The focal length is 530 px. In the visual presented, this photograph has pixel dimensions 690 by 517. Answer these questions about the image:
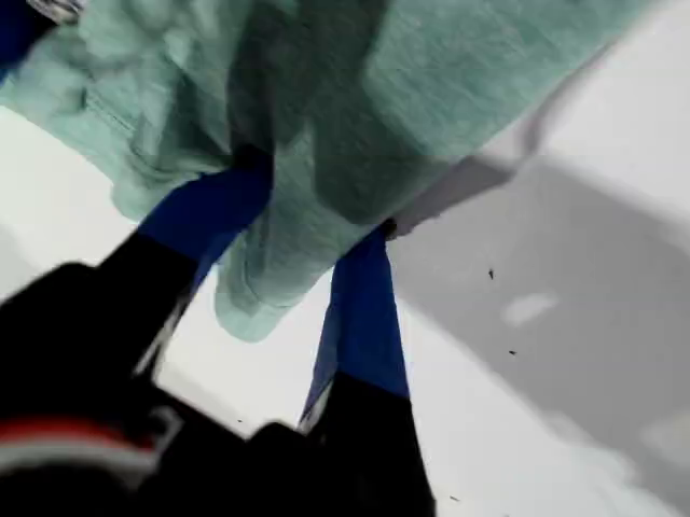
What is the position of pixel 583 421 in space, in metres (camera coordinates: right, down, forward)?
(0.070, 0.047, 0.155)

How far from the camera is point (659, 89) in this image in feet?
0.31

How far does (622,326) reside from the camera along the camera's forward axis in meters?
0.13

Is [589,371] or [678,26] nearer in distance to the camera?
[678,26]

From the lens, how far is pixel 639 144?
0.332 ft

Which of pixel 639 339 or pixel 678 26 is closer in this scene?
pixel 678 26

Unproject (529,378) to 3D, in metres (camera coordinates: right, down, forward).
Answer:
(0.054, 0.035, 0.153)

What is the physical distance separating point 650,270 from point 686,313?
14 mm

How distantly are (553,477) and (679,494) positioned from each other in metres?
0.04

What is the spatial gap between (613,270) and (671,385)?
0.04m

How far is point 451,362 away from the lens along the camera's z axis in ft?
0.53

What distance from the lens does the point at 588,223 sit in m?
0.12

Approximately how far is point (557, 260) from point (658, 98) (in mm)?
42

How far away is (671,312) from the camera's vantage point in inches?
4.74

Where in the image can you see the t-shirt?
(432, 75)

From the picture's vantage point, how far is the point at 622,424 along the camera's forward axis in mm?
150

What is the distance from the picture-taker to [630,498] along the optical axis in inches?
6.76
